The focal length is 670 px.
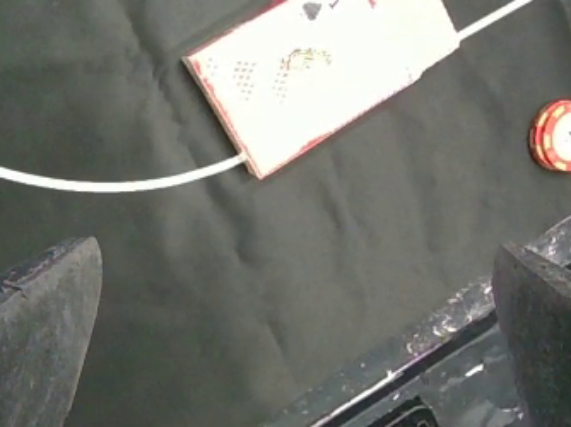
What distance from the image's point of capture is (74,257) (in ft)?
0.45

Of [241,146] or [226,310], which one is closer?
[241,146]

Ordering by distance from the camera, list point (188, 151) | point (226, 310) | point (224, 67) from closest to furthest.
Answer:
point (224, 67)
point (188, 151)
point (226, 310)

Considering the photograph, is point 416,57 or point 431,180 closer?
point 416,57

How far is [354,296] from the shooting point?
366mm

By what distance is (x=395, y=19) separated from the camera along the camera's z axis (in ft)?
1.04

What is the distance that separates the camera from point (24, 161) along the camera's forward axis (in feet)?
0.98

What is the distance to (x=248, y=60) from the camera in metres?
0.30

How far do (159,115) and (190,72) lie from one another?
2.6 cm

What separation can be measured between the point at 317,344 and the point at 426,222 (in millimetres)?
89

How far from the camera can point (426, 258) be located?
1.228 ft

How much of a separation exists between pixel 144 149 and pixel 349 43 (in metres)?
0.11

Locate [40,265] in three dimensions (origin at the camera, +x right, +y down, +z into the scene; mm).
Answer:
(-46, 10, 126)

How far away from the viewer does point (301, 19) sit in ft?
0.99

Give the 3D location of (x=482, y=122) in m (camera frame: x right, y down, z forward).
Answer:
(0.110, -0.051, 0.367)

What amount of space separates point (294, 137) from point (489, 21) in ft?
0.44

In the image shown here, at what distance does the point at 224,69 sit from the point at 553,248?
0.797 ft

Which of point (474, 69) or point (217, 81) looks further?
point (474, 69)

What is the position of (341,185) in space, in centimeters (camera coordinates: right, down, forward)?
(2.9, -1.5, 35.0)

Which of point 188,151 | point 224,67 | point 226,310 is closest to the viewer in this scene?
point 224,67

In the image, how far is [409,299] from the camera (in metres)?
0.38

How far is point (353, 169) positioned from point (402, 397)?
0.466 feet

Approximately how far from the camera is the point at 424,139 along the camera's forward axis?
0.36 meters
